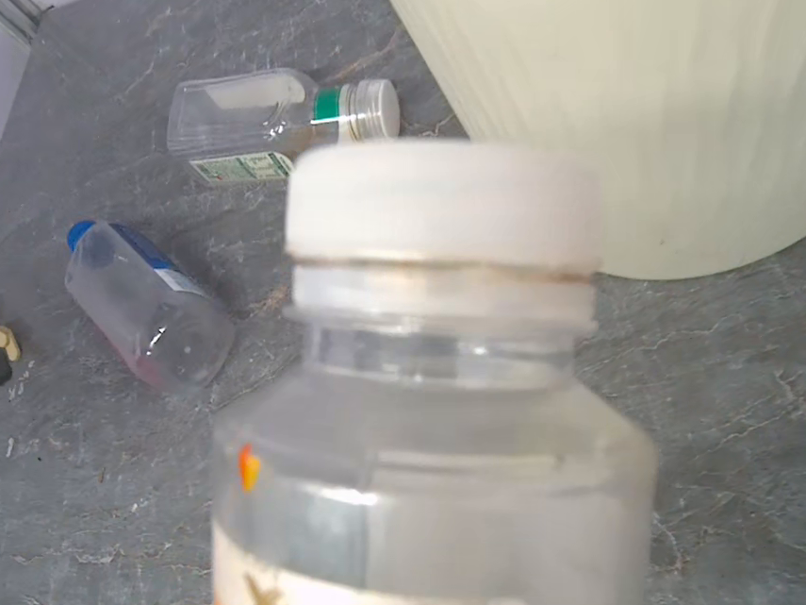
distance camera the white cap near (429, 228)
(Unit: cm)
The depth is 6.7 cm.
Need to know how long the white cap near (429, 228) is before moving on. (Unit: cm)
Around 3.6 cm long.
